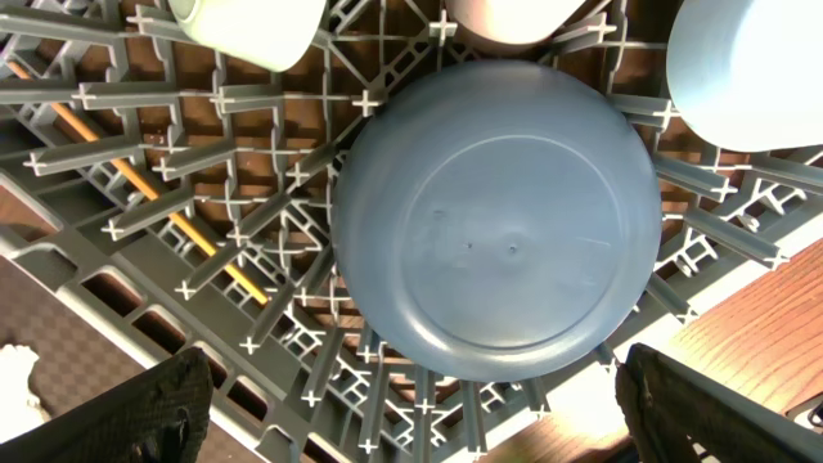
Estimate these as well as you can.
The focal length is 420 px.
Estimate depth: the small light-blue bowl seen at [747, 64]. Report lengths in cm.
I'd say 19.4 cm.
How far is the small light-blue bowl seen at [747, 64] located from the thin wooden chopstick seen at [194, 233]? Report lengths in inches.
approx 14.0 in
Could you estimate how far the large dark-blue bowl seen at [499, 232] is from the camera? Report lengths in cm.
Depth: 21.6 cm.
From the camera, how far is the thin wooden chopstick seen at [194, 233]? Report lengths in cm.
It's roughly 31.8 cm from the lens.
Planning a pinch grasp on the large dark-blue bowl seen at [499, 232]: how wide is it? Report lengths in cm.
17.8 cm or so.
